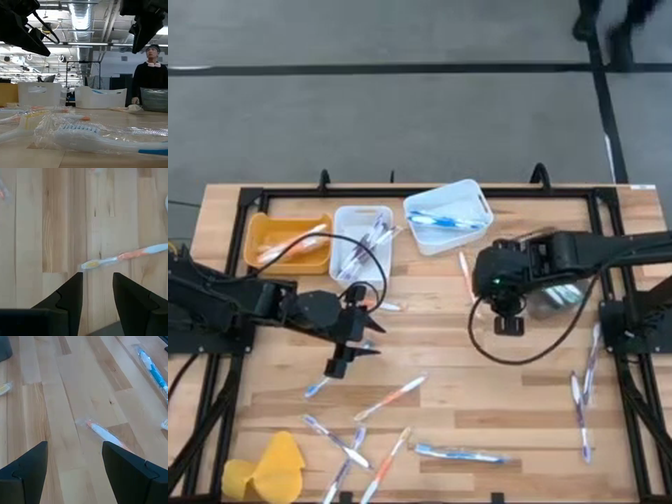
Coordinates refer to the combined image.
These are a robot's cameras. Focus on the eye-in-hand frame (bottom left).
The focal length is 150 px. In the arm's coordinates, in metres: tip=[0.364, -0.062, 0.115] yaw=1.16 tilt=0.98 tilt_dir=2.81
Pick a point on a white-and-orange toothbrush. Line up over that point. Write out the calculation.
White-and-orange toothbrush: at (105, 433)
Spot straight below the gripper: (82, 487)
Gap right in the picture ~ 0.043 m
Gap up in the picture ~ 0.081 m
Picture right, in the arm's axes = (cos(yaw), sin(yaw)) = (cos(1.16), sin(1.16)) = (0.399, 0.917)
Picture up, in the arm's axes = (-sin(yaw), cos(yaw)) = (-0.917, 0.399)
Move = gap right * picture right + gap up * picture up = 0.043 * (0.399, 0.917) + 0.081 * (-0.917, 0.399) = (-0.057, 0.072) m
Target = tip + move = (0.364, -0.062) + (-0.057, 0.072) = (0.307, 0.010) m
Distance to move = sqrt((-0.057)**2 + 0.072**2) = 0.092 m
Lined up already (within 0.02 m)? 0.092 >= 0.02, so no
